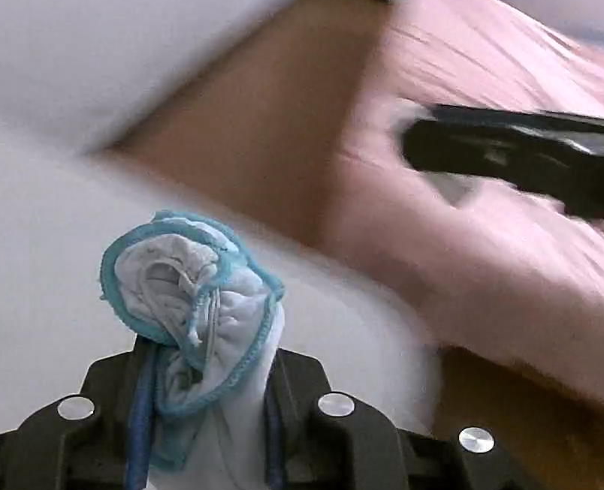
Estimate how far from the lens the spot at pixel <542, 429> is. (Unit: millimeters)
About 935 mm from the camera.
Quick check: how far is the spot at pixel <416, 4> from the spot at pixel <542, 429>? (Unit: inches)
approx 50.6 in
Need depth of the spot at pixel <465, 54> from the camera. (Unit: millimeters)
About 1144 mm.
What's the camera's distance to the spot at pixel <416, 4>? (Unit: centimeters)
134.2 cm or so.
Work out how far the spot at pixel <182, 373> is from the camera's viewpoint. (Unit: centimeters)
Close to 9.3 cm.
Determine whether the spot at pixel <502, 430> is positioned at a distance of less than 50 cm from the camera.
no
